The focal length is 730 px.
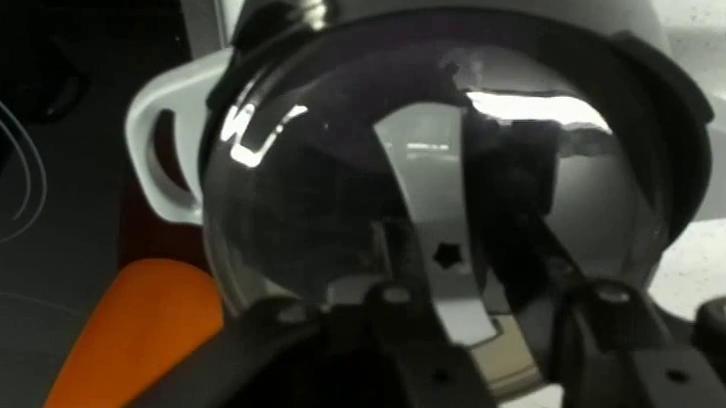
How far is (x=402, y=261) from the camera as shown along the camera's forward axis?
0.14 metres

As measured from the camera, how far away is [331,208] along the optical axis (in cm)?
16.0

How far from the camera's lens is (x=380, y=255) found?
0.15 m

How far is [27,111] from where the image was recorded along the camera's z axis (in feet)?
0.87

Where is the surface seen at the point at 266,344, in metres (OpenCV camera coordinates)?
(-0.015, 0.021, 0.112)

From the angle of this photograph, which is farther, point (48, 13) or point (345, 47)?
point (48, 13)

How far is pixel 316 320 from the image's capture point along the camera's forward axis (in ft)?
0.39

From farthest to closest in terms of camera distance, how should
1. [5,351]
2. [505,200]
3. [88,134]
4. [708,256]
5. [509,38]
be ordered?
[5,351], [708,256], [88,134], [505,200], [509,38]

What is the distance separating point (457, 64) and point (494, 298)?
2.33 inches

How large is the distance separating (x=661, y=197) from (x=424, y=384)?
0.282ft

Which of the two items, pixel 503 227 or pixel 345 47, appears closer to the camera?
pixel 345 47

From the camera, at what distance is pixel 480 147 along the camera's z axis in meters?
0.15

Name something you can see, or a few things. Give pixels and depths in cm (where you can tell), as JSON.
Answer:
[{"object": "glass lid", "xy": [296, 204]}, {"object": "orange vessel", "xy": [135, 347], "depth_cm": 29.9}]

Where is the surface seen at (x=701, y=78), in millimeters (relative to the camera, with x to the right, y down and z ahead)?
(112, -42, 248)

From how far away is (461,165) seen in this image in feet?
0.50

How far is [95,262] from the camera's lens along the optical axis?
34.6 cm

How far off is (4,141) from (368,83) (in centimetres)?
19.6
